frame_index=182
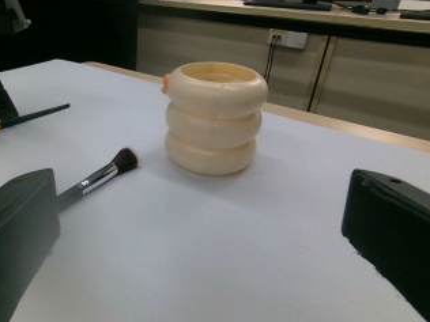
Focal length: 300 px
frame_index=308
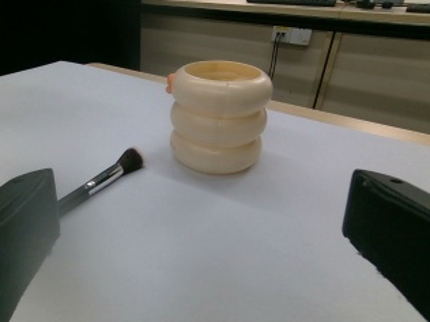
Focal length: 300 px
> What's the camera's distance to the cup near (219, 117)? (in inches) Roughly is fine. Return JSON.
{"result_in": 11}
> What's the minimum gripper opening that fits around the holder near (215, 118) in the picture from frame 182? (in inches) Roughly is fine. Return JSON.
{"result_in": 4}
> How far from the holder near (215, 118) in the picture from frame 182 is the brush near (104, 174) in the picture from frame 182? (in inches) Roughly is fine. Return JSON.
{"result_in": 5}
